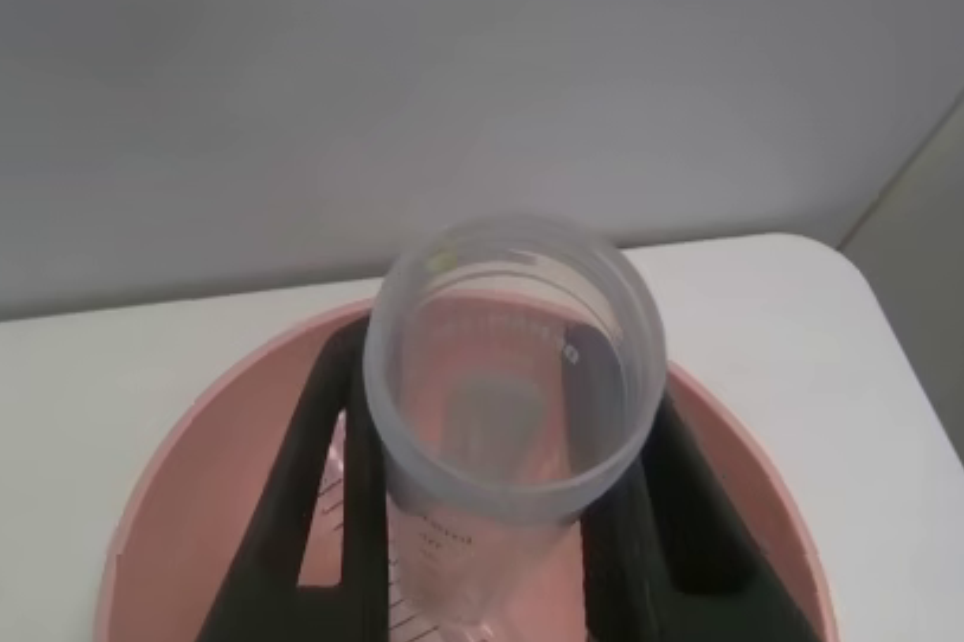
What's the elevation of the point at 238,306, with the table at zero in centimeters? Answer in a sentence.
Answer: Measured up from the table, the point at 238,306 is at 0.0 cm.
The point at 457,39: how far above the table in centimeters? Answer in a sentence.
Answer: Measured up from the table, the point at 457,39 is at 9.9 cm.
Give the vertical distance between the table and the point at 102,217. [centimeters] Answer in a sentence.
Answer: Measured up from the table, the point at 102,217 is at 4.5 cm.
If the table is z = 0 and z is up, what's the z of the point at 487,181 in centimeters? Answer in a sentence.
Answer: Measured up from the table, the point at 487,181 is at 4.3 cm.
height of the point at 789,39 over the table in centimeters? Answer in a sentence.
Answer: Relative to the table, the height of the point at 789,39 is 9.0 cm.
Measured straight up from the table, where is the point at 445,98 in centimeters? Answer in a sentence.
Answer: Relative to the table, the height of the point at 445,98 is 7.9 cm.
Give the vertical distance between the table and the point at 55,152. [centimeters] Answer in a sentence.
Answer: Relative to the table, the height of the point at 55,152 is 7.4 cm.
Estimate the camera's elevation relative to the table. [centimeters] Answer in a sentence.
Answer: The camera is 23.2 cm above the table.
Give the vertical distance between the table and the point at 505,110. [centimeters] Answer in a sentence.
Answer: The point at 505,110 is 7.2 cm above the table.
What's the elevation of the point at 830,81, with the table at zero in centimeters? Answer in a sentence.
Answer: Measured up from the table, the point at 830,81 is at 7.3 cm.
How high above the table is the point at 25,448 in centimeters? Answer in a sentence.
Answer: The point at 25,448 is 0.0 cm above the table.
